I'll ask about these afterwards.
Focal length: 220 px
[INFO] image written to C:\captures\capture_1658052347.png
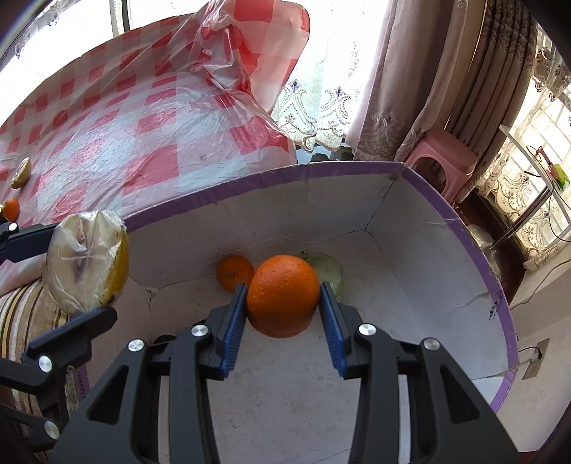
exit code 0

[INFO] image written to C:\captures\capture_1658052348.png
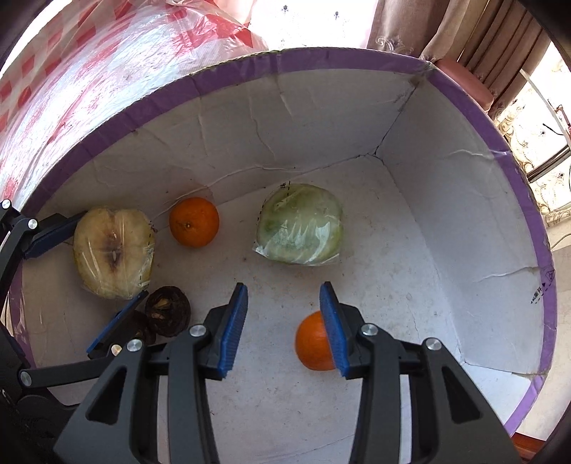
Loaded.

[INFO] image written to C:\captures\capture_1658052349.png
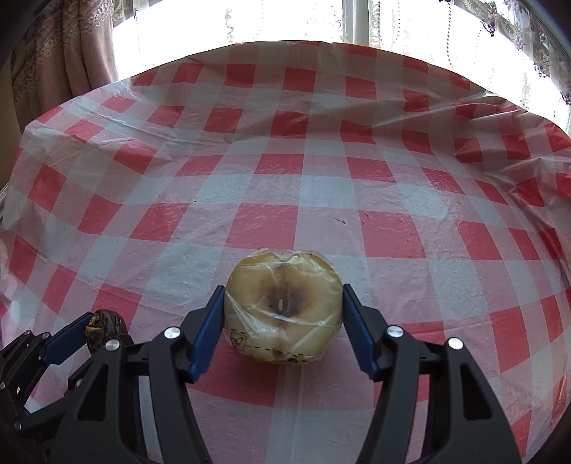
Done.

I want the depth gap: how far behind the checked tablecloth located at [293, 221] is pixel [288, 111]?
Pixel [288, 111] sits 0.132 metres further back.
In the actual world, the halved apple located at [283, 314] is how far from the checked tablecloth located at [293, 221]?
Around 0.104 metres.
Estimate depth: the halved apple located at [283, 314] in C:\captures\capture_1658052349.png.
Roughly 0.101 metres from the viewpoint.
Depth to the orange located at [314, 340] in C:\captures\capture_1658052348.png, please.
The camera is 0.123 metres from the orange located at [314, 340] in C:\captures\capture_1658052348.png.
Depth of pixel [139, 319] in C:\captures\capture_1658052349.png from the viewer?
Maybe 0.130 metres.
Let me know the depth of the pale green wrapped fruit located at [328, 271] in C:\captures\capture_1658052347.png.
Estimated at 0.207 metres.
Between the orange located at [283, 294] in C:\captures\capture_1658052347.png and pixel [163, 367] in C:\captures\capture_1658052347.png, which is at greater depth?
The orange located at [283, 294] in C:\captures\capture_1658052347.png is further away.
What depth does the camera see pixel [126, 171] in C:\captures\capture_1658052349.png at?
About 0.246 metres from the camera.
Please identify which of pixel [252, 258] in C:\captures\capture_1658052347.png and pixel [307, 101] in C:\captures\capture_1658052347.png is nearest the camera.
Closer: pixel [252, 258] in C:\captures\capture_1658052347.png
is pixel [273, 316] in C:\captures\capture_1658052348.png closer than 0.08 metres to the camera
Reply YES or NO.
NO
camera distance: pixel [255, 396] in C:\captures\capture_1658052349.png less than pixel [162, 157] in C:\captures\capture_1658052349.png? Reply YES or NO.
YES
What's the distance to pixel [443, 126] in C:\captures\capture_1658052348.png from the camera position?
I'd say 0.108 metres.
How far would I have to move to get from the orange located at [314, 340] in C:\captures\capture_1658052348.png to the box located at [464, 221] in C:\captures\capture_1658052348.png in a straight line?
Roughly 0.140 metres.
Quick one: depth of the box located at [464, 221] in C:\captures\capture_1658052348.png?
Looks like 0.126 metres.
